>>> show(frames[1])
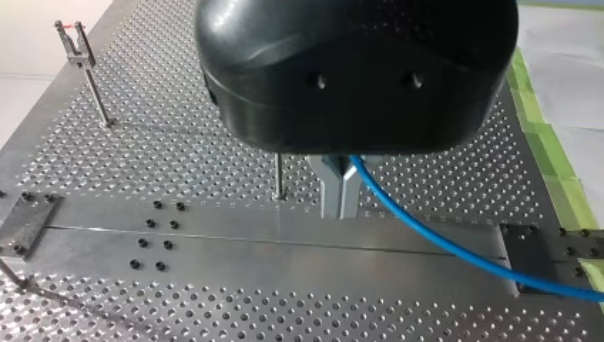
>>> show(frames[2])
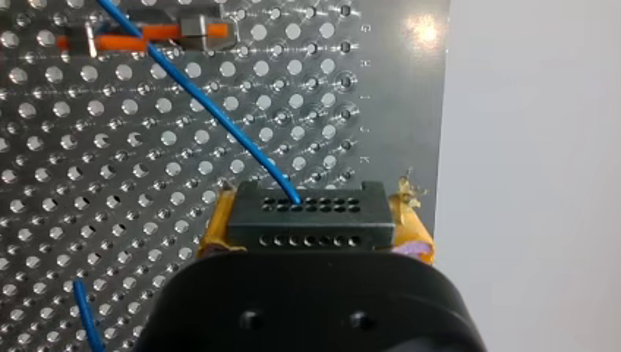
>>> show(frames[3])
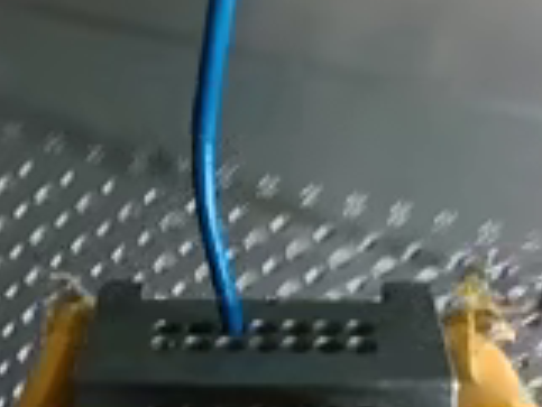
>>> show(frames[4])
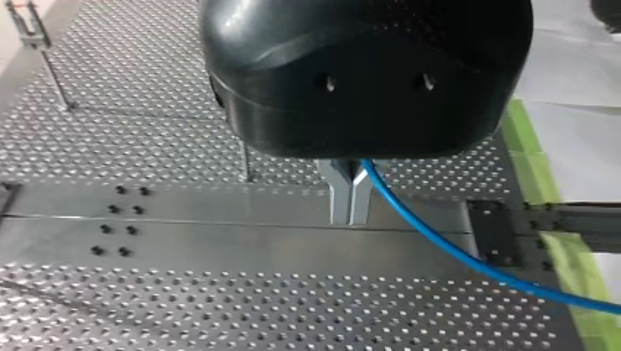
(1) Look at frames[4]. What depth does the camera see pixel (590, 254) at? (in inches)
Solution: 21.6
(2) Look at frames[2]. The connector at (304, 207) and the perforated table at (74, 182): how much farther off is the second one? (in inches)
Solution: 6.2
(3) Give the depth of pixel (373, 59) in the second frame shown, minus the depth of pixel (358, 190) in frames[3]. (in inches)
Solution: -7.2
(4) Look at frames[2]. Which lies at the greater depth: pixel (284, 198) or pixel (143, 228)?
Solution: pixel (143, 228)
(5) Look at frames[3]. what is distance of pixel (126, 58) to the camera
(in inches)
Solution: 17.7
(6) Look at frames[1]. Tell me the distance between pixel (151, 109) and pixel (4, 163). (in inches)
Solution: 8.6
